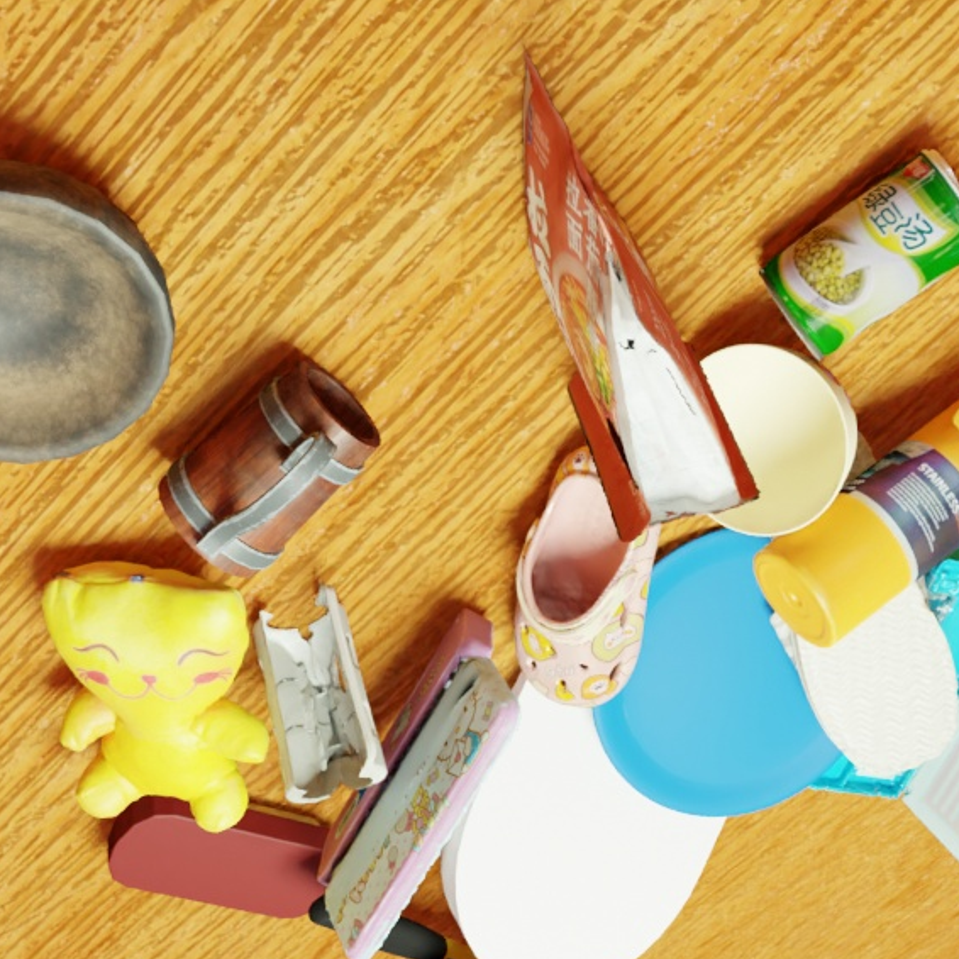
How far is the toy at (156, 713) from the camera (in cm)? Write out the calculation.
Edge pixels: (114, 562), (114, 818)
Real span ≈ 16.4 cm
Apparent span = 818 - 562 = 256 px
Focal length ≈ 1550 px
Depth = focal length * real span / apparent span = 1550 * 16.4 / 256 = 99.3 cm
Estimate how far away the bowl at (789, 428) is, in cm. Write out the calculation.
Edge pixels: (773, 345), (773, 537)
Real span ≈ 12.0 cm
Apparent span = 537 - 345 = 192 px
Depth = focal length * real span / apparent span = 1550 * 12.0 / 192 = 96.9 cm
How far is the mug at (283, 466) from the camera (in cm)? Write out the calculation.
Edge pixels: (190, 547), (348, 390)
Real span ≈ 12.8 cm
Apparent span = sqrt((348 - 190)^2 + (547 - 390)^2) = 223 px
Depth = focal length * real span / apparent span = 1550 * 12.8 / 223 = 89.0 cm
